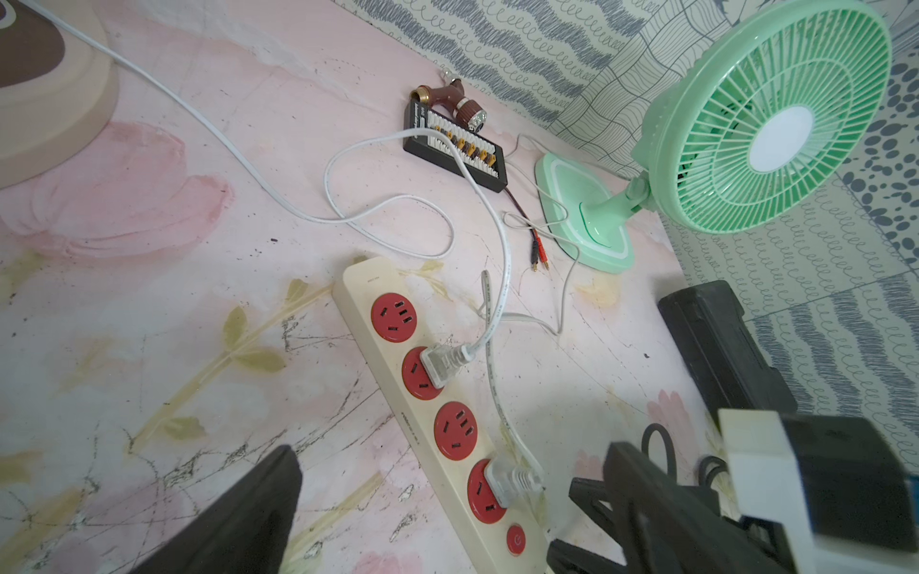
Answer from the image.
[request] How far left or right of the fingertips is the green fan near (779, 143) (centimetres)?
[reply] Relative to the jaws, the side-to-side position of the green fan near (779, 143) is 33.6 centimetres right.
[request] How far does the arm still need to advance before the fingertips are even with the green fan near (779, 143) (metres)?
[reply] To be level with the green fan near (779, 143), the gripper must still advance 0.291 metres.
